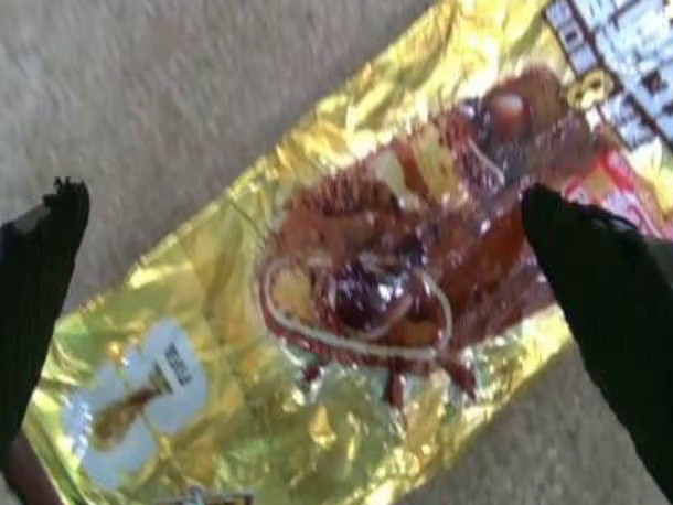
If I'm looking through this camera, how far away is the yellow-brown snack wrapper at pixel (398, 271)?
Its depth is about 14.5 cm.

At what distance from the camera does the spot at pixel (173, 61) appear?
I'd estimate 14.2 cm.

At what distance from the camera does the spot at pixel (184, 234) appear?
Close to 14.1 cm.

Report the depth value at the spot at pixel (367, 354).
Its depth is about 14.4 cm.

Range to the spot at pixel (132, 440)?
Roughly 13.6 cm from the viewpoint.

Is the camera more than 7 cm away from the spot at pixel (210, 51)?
Yep

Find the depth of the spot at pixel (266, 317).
It's about 14.1 cm away.

